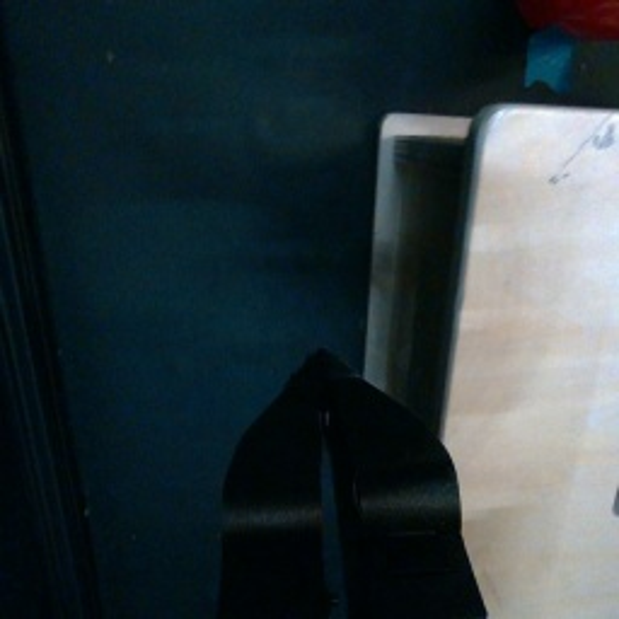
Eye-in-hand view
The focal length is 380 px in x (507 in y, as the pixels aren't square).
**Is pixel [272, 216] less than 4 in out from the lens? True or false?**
False.

